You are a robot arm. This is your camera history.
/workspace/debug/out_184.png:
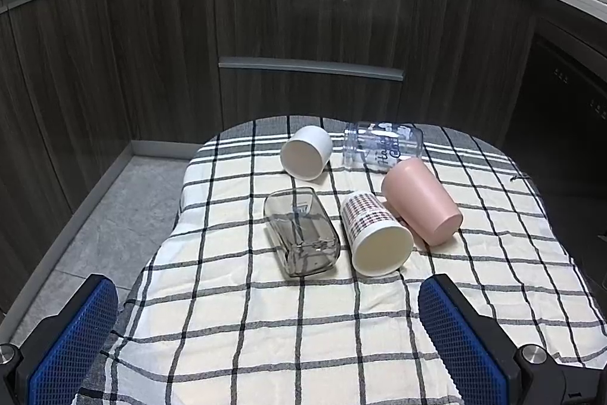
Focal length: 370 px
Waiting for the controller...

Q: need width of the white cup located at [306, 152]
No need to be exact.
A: 3 inches
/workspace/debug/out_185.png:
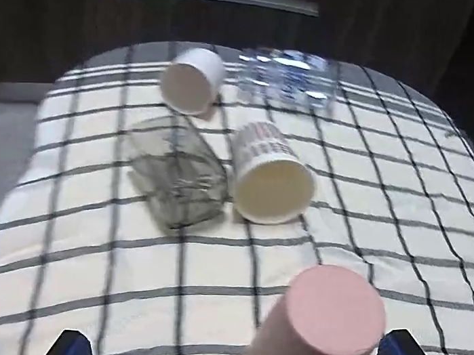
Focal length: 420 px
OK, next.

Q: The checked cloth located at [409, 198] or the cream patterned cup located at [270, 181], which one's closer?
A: the cream patterned cup
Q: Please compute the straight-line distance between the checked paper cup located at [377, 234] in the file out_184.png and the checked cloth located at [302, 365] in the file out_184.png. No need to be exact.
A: 6 inches
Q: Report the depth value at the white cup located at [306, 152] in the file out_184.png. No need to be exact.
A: 21 inches
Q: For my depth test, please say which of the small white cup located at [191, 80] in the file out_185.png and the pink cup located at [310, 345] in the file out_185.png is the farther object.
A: the small white cup
